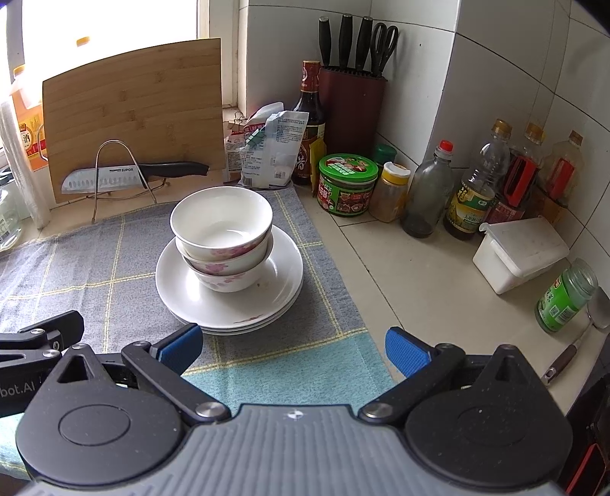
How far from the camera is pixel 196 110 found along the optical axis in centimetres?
42.3

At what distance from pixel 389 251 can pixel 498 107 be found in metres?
0.351

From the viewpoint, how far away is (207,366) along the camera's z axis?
28.6 centimetres

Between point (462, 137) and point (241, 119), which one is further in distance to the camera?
point (241, 119)

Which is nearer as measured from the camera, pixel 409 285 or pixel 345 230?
pixel 409 285

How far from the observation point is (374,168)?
457 millimetres

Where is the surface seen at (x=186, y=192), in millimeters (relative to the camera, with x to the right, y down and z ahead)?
(-214, -134, 516)

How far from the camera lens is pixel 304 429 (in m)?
0.048

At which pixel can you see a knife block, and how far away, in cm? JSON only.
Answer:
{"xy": [350, 106], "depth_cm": 46.0}

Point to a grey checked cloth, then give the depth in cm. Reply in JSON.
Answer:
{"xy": [92, 267], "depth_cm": 36.7}

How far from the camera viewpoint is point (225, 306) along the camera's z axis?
12.85 inches

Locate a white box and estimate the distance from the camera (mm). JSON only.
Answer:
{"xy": [521, 252], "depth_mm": 350}

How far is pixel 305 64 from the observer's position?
0.397 m

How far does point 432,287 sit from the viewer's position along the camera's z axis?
1.280 feet

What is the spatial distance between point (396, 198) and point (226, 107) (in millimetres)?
439

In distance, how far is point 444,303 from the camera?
14.54 inches

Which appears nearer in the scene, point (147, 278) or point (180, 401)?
point (180, 401)

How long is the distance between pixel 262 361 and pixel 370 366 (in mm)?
121

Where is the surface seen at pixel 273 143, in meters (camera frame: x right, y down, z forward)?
(-0.039, -0.208, 0.475)

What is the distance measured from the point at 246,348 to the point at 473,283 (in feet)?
1.203
